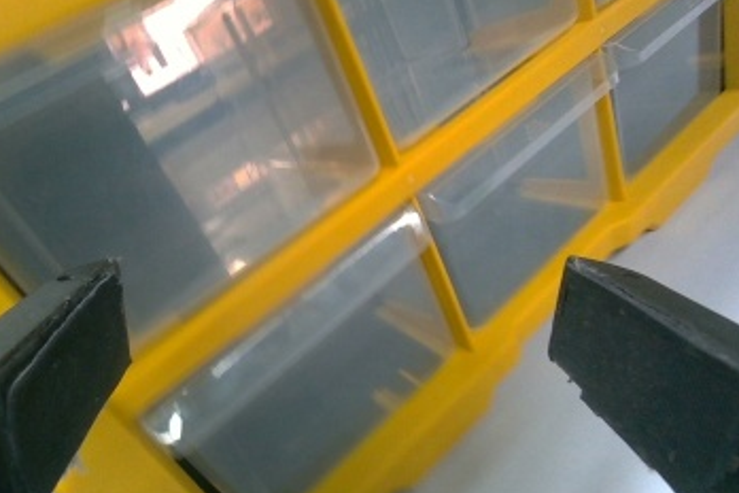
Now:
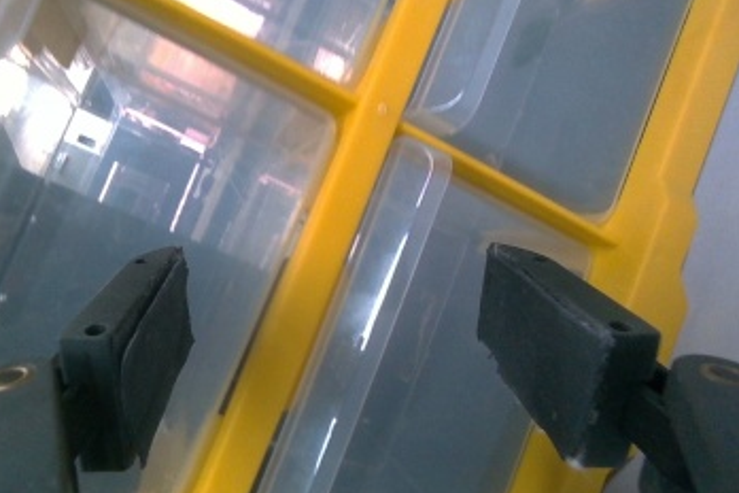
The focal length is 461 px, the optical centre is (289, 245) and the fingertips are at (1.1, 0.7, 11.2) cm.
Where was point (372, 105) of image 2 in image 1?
[406, 174]
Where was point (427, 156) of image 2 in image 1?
[413, 232]
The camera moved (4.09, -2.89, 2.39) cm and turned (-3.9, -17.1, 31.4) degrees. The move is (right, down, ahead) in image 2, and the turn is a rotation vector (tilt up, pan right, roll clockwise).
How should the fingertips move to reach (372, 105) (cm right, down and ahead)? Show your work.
Same point in image 1: (406, 174)
Lens distortion: small
Corrected for the turn = (406, 174) rotated by (3.9, 17.1, -31.4) degrees = (491, 35)
Shift in x = 491 - 372 = 119 px
Pixels from centre = 491 - 289 = 202 px
Depth = (focal length * move right - pixels from centre * move ahead) / shift = (461 * 4.09 - 202 * 2.39) / 119 = (1885.49 - 482.78) / 119 = 1402.71 / 119 = 11.8 cm
Right of the camera = (x - centre x) * depth / focal length = (372 - 289) * 11.8 / 461 = 2.1 cm
Down from the camera = (y - centre y) * depth / focal length = (105 - 245) * 11.8 / 461 = -3.6 cm
Offset = (right, down, depth) - fingertips = (2.1, -3.6, 11.8) - (1.1, 0.7, 11.2) = (1.0, -4.3, 0.6) cm
Would closing now pinch that exact spot? no
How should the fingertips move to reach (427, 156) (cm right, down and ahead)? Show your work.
Same point in image 1: (413, 232)
Lens distortion: small
Corrected for the turn = (413, 232) rotated by (3.9, 17.1, -31.4) degrees = (534, 86)
Shift in x = 534 - 427 = 107 px
Pixels from centre = 534 - 289 = 245 px
Depth = (focal length * move right - pixels from centre * move ahead) / shift = (461 * 4.09 - 245 * 2.39) / 107 = (1885.49 - 585.55) / 107 = 1299.94 / 107 = 12.1 cm
Right of the camera = (x - centre x) * depth / focal length = (427 - 289) * 12.1 / 461 = 3.6 cm
Down from the camera = (y - centre y) * depth / focal length = (156 - 245) * 12.1 / 461 = -2.3 cm
Offset = (right, down, depth) - fingertips = (3.6, -2.3, 12.1) - (1.1, 0.7, 11.2) = (2.5, -3.0, 0.9) cm
Would closing now pinch that exact spot? no
